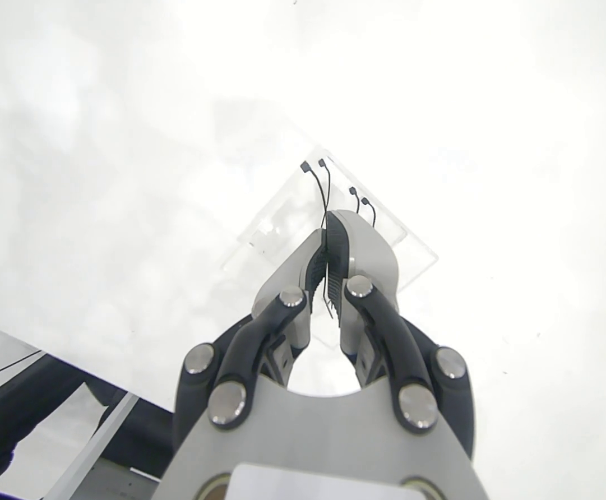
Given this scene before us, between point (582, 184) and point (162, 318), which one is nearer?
point (582, 184)

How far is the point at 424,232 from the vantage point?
0.174m

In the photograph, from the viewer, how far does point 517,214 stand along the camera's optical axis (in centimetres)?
16.3

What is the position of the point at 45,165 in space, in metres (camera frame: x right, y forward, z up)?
(-0.166, 0.174, 0.056)

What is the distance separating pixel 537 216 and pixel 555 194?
0.058 feet

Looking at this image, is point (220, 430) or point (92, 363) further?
point (92, 363)

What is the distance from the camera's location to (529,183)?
0.505 ft

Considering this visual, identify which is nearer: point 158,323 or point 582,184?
point 582,184

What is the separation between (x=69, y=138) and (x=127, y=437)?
0.701 meters

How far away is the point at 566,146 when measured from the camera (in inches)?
5.61

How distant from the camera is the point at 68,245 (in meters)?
0.196

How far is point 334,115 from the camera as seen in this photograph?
5.79 inches

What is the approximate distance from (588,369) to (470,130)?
248 millimetres

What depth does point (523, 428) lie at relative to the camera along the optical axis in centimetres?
24.9

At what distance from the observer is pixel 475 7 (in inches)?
4.66

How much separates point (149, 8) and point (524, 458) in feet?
1.621

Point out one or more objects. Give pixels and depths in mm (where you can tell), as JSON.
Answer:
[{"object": "white table", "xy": [111, 116], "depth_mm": 158}, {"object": "clear plastic plate", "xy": [414, 255]}]

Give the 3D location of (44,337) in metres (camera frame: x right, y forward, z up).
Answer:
(-0.210, 0.233, -0.069)
